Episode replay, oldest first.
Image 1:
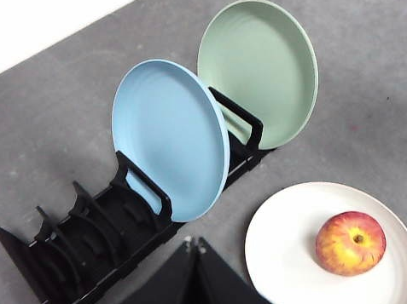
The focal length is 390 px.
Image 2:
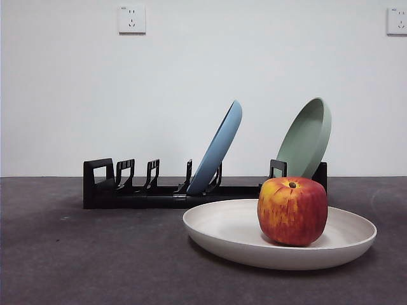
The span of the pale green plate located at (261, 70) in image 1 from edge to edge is 19 cm.
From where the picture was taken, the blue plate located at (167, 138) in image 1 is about 50 cm away.
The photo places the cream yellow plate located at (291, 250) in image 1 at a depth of 49 cm.
